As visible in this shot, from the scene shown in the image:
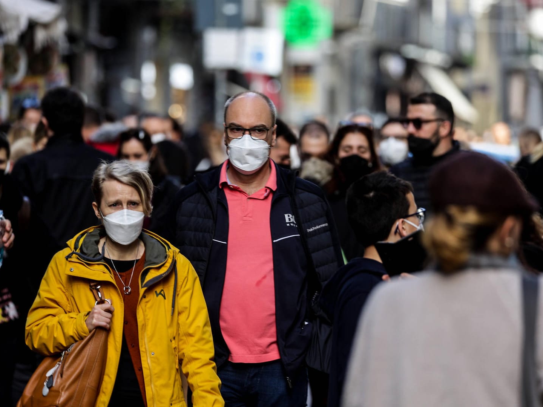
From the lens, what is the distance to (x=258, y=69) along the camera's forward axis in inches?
1789

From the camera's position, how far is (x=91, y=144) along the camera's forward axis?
16.4m

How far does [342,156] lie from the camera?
572 inches

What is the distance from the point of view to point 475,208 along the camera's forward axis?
5.34m

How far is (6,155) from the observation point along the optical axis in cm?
1295

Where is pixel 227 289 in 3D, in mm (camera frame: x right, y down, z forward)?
(-216, 420, 9281)

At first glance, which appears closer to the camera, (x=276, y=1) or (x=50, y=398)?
(x=50, y=398)

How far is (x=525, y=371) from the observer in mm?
5189

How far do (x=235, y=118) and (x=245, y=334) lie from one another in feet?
3.81

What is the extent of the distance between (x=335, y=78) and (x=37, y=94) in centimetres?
4503

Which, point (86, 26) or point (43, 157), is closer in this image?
point (43, 157)

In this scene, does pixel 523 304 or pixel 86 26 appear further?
pixel 86 26

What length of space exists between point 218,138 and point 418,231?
24.1 metres

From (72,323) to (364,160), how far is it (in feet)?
21.0

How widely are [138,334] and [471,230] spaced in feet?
10.4

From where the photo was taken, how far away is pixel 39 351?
27.4 ft

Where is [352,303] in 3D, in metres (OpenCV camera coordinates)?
(0.31, 0.38, 7.27)

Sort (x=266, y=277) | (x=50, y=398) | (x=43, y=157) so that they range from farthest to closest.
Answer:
(x=43, y=157) → (x=266, y=277) → (x=50, y=398)

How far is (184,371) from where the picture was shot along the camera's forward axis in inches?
332

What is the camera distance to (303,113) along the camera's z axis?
224ft

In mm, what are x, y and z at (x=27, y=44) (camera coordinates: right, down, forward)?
(-3318, -2163, 25882)

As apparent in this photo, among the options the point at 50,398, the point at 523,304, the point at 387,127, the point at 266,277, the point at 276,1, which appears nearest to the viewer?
the point at 523,304

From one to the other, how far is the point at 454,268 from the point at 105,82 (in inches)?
1888
